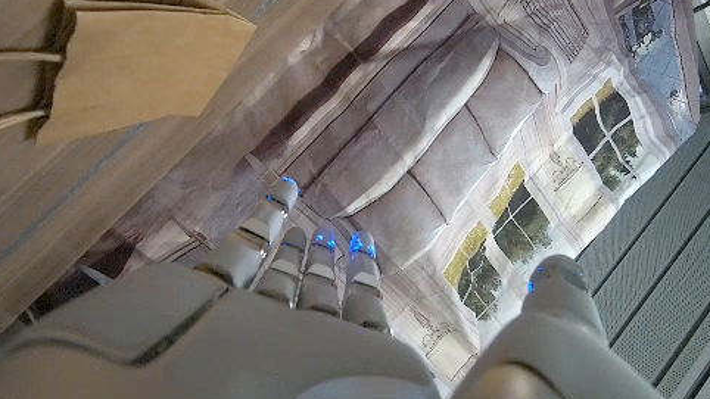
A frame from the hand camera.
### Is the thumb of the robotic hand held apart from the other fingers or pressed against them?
Held apart

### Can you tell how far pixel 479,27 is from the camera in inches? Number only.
30.3

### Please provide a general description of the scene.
A pale robotic hand with small blue lights on its fingertips extends over a sheet of fabric-like material printed with an image of a sofa and windows. A brown paper item with handles lies at the upper left on a wood-look surface. A grey perforated surface with dark lines is visible on the right.

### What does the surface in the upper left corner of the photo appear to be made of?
Wood or wood-look material

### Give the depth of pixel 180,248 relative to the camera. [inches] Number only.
24.6

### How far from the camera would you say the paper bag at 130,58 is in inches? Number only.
9.2

